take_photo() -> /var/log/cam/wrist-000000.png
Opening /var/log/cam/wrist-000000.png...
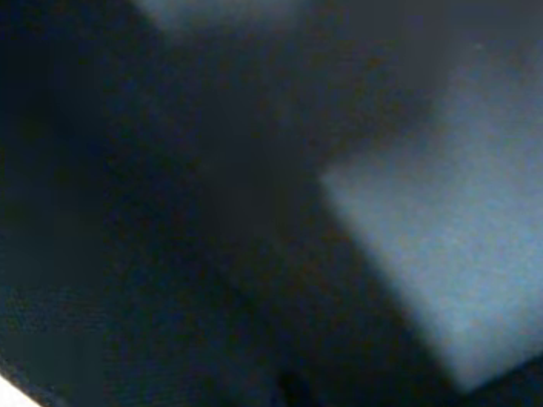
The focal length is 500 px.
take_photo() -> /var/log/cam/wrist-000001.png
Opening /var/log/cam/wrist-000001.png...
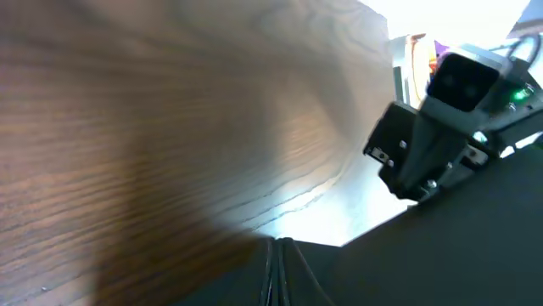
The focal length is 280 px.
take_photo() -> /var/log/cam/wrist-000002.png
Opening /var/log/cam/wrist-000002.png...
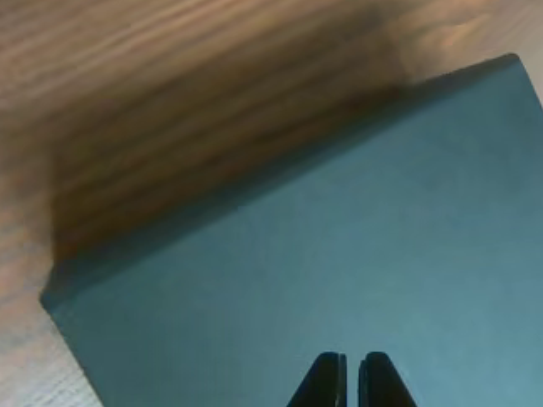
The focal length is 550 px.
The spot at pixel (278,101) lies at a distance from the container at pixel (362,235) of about 10.5 centimetres.
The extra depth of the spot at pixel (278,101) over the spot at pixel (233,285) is 9.3 centimetres.
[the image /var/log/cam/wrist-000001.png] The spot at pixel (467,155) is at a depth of 23.1 centimetres.
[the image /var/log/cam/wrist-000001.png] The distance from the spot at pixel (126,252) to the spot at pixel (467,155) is 27.9 centimetres.
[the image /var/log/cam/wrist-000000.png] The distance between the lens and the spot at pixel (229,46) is 10.4 centimetres.
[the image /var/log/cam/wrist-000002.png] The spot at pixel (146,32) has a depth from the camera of 25.4 centimetres.
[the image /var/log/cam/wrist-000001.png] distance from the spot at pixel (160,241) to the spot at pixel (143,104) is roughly 10.7 centimetres
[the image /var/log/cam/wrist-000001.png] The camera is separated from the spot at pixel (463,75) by 21.0 centimetres.
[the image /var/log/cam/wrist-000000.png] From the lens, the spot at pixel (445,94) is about 11.3 centimetres away.
